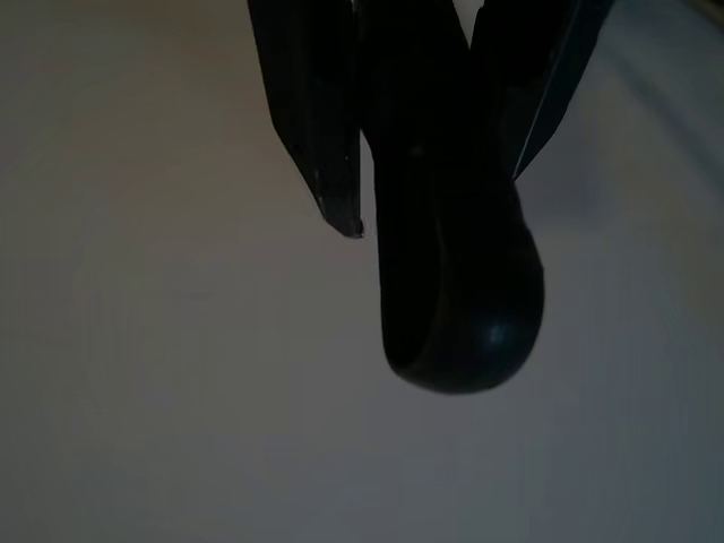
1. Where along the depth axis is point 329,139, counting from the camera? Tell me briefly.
I'd say 0.070 meters.
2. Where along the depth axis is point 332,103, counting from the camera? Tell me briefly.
I'd say 0.065 meters.
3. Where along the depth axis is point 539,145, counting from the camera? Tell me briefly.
I'd say 0.075 meters.
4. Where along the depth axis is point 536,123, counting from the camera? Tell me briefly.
I'd say 0.071 meters.
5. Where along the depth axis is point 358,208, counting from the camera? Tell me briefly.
I'd say 0.089 meters.
